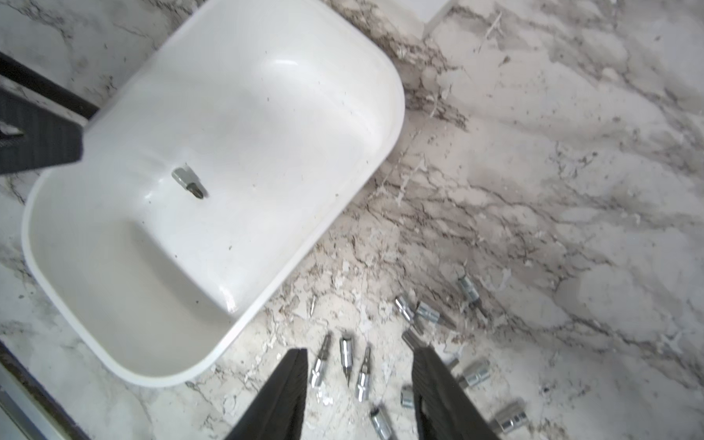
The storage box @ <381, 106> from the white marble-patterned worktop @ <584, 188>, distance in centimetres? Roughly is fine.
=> 18cm
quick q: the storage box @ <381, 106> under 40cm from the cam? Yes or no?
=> Yes
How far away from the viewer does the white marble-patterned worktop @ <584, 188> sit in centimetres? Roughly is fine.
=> 22cm
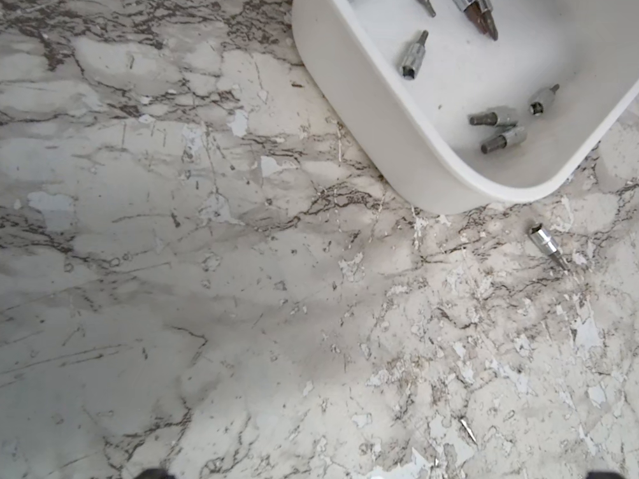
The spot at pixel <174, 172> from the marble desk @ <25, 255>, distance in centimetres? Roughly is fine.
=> 6cm
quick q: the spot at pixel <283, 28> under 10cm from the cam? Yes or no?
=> No
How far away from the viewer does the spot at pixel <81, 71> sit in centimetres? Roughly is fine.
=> 20cm
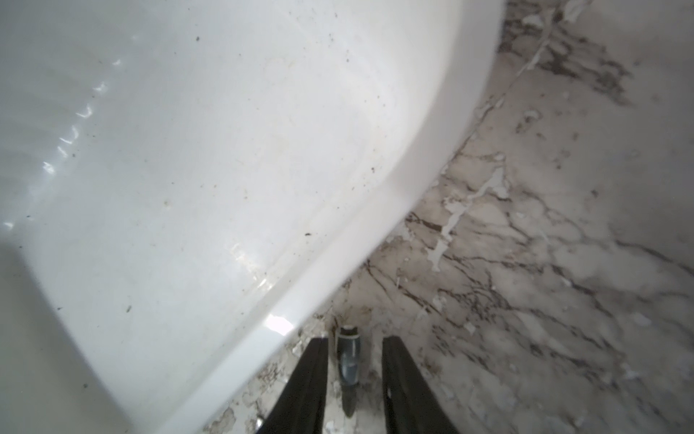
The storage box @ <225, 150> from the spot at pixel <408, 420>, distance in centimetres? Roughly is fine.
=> 12cm
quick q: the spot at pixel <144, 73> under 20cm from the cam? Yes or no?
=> Yes
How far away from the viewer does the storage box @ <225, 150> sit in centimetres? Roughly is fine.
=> 11cm
